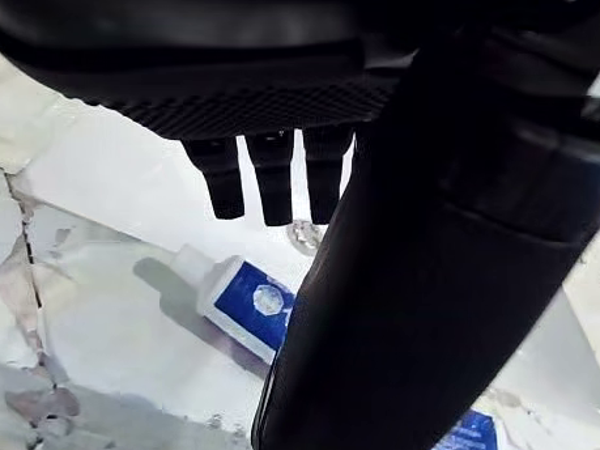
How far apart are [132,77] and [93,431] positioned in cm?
15.2

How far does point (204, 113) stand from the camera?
0.073 meters

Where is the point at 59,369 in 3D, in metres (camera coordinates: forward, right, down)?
(0.163, -0.099, 0.059)

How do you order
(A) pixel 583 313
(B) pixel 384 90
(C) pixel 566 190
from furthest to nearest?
(A) pixel 583 313
(B) pixel 384 90
(C) pixel 566 190

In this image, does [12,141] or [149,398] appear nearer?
[149,398]

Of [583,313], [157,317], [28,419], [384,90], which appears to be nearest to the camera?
[384,90]

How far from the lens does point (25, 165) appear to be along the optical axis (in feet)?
0.721

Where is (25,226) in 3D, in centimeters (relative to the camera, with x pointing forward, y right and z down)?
(19.7, -13.4, 0.1)

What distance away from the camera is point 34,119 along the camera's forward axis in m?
0.242

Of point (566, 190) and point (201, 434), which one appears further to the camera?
point (201, 434)

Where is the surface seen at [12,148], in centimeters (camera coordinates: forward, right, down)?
(22.2, -15.7, -4.2)

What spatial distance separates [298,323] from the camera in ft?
0.211

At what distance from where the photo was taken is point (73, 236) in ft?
0.673

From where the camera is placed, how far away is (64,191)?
22.1cm

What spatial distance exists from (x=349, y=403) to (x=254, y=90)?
0.167 feet

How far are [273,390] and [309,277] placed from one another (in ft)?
0.072

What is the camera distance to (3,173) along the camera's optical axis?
211 mm

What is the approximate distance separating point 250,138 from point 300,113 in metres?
0.051

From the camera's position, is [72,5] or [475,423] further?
[475,423]

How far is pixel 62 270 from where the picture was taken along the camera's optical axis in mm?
190

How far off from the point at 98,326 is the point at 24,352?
29mm

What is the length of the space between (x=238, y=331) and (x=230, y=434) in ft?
0.151

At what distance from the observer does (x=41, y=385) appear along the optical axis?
0.515 ft
